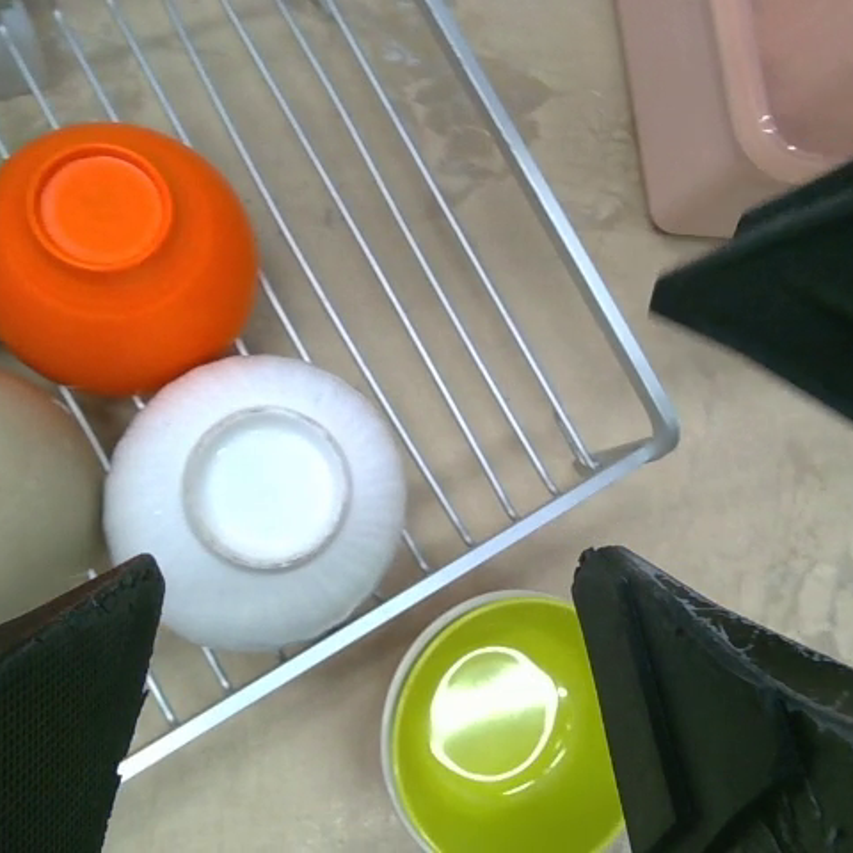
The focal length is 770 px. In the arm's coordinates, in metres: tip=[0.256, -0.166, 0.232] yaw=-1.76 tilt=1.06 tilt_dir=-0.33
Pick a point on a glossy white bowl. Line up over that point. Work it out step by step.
Glossy white bowl: at (256, 484)
Where the gripper would land: (310, 579)
Gap right in the picture ~ -0.019 m
Gap up in the picture ~ 0.031 m
Picture right, in the arm's axes = (cos(yaw), sin(yaw)) = (cos(-1.76), sin(-1.76)) = (-0.188, -0.982)
Picture up, in the arm's axes = (-sin(yaw), cos(yaw)) = (0.982, -0.188)
Move = gap right * picture right + gap up * picture up = -0.019 * (-0.188, -0.982) + 0.031 * (0.982, -0.188) = (0.034, 0.013) m
Target = tip + move = (0.256, -0.166) + (0.034, 0.013) = (0.290, -0.153) m
Length of the move = sqrt(0.034**2 + 0.013**2) = 0.036 m
Already lined up (within 0.02 m)? 0.036 >= 0.02, so no
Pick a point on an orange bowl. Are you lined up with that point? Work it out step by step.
Orange bowl: at (109, 244)
Where the gripper would land: (310, 579)
Gap right in the picture ~ -0.074 m
Gap up in the picture ~ 0.113 m
Picture right, in the arm's axes = (cos(yaw), sin(yaw)) = (cos(-1.76), sin(-1.76)) = (-0.188, -0.982)
Picture up, in the arm's axes = (-sin(yaw), cos(yaw)) = (0.982, -0.188)
Move = gap right * picture right + gap up * picture up = -0.074 * (-0.188, -0.982) + 0.113 * (0.982, -0.188) = (0.125, 0.051) m
Target = tip + move = (0.256, -0.166) + (0.125, 0.051) = (0.381, -0.115) m
Length of the move = sqrt(0.125**2 + 0.051**2) = 0.135 m
Lined up (within 0.02 m)? 0.135 >= 0.02, so no
